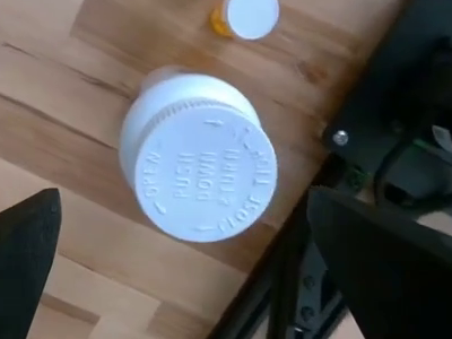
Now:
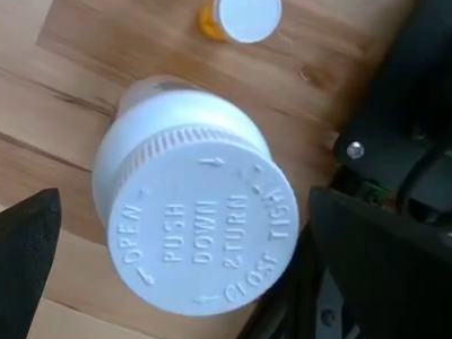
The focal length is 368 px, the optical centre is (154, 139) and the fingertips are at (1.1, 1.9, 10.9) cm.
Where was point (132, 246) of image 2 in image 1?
[151, 184]
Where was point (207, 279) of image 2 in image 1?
[206, 213]
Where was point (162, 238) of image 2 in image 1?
[174, 179]
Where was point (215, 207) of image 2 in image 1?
[215, 157]
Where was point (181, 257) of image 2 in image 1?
[187, 194]
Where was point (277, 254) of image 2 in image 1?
[260, 197]
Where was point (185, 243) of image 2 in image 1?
[191, 184]
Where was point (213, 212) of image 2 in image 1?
[213, 161]
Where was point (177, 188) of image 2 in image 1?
[188, 141]
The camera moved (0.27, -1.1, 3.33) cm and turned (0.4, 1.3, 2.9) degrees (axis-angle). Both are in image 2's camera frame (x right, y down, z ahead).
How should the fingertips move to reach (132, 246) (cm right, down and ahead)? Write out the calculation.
Match in image 1: (151, 184)
Lens distortion: small
Without the rotation = (151, 184) rotated by (-0.4, -1.3, -2.9) degrees = (145, 187)
Disparity in y = 187 - 246 = -59 px
Pixels from centre = 187 - 139 = 48 px
Depth = (focal length * move down - pixels from centre * move ahead) / disparity = (368 * (-1.1) - 48 * 3.33) / (-59) = (-404.8 - 159.84) / (-59) = -564.64 / (-59) = 9.6 cm
Right of the camera = (x - centre x) * depth / focal length = (132 - 154) * 9.6 / 368 = -0.6 cm
Down from the camera = (y - centre y) * depth / focal length = (246 - 139) * 9.6 / 368 = 2.8 cm
From the fingertips = (right, down, depth) - fingertips = (-0.6, 2.8, 9.6) - (1.1, 1.9, 10.9) = (-1.7, 0.9, -1.3) cm
If I closed now, would that point be between the fingertips? yes
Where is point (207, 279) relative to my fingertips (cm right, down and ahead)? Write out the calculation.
Match in image 1: (206, 213)
Lens distortion: small
Without the rotation = (206, 213) rotated by (-0.4, -1.3, -2.9) degrees = (201, 213)
Disparity in y = 213 - 279 = -66 px
Pixels from centre = 213 - 139 = 74 px
Depth = (focal length * move down - pixels from centre * move ahead) / disparity = (368 * (-1.1) - 74 * 3.33) / (-66) = (-404.8 - 246.42) / (-66) = -651.22 / (-66) = 9.9 cm
Right of the camera = (x - centre x) * depth / focal length = (207 - 154) * 9.9 / 368 = 1.4 cm
Down from the camera = (y - centre y) * depth / focal length = (279 - 139) * 9.9 / 368 = 3.8 cm
From the fingertips = (right, down, depth) - fingertips = (1.4, 3.8, 9.9) - (1.1, 1.9, 10.9) = (0.3, 1.9, -1.0) cm
If I closed now, would that point be between the fingertips? maybe
